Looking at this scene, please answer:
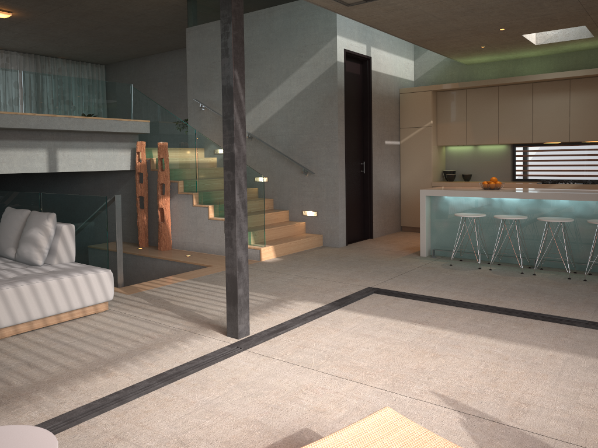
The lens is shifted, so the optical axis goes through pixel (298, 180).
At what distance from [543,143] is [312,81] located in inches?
153

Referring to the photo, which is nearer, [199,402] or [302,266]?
[199,402]

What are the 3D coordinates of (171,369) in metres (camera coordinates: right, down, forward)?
(-0.81, 1.20, 3.27)

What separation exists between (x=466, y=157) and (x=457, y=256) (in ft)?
9.54

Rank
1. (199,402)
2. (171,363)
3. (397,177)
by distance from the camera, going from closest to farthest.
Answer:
1. (199,402)
2. (171,363)
3. (397,177)

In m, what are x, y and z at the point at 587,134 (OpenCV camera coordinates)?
(4.30, -0.69, 7.68)

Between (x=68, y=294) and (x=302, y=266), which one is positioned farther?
(x=302, y=266)

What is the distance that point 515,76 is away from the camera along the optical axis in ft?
26.4

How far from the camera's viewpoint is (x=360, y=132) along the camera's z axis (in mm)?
8427

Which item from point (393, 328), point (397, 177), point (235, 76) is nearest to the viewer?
point (235, 76)

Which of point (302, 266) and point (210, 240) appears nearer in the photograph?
point (302, 266)

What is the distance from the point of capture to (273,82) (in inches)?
329

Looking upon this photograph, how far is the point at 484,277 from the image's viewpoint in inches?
222

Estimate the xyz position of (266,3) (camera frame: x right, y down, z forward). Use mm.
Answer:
(-527, -2887, 8384)

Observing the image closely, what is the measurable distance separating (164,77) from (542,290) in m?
11.5

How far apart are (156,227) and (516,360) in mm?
5947

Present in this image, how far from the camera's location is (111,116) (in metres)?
7.75

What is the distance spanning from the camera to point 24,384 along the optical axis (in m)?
3.10

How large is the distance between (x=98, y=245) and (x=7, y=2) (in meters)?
6.57

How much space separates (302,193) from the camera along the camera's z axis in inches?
318

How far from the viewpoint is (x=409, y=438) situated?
1.96m

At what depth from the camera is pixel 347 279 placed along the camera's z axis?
18.6ft

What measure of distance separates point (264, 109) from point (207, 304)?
173 inches
